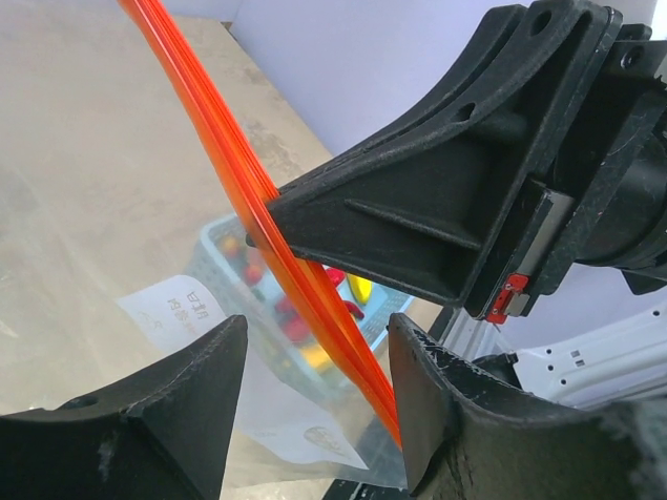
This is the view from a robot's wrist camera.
[INFO] the surface at [190, 24] depth from viewpoint: 73.6cm.
[INFO] the surface at [282, 176] distance to camera: 65.7cm.
[INFO] estimated depth of the surface at [584, 288]: 69.0cm.
[INFO] measured depth of the surface at [408, 171]: 13.5cm.
[INFO] camera range to the surface at [181, 414]: 8.3cm.
